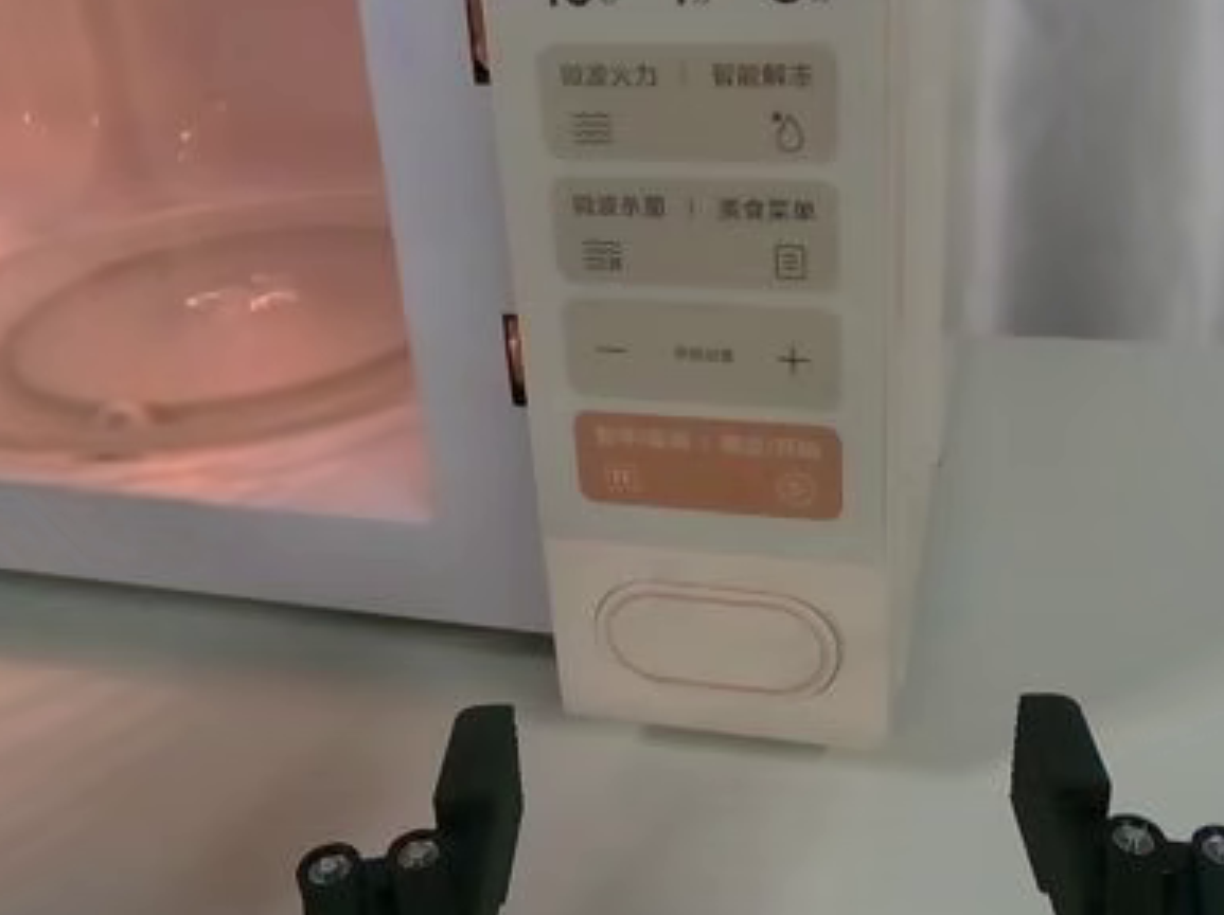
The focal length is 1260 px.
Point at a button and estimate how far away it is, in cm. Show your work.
Position in the image: (678, 633)
Edge pixels: (598, 624), (841, 651)
Span in pixels = sqrt((841 - 598)**2 + (651 - 624)**2) = 244 px
Real span ~ 5.7 cm
Distance from the camera = focal length * real span / span in pixels = 1260 * 5.7 / 244 = 29.4 cm
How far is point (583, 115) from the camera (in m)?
0.246
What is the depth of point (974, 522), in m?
0.406
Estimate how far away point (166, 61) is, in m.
0.596
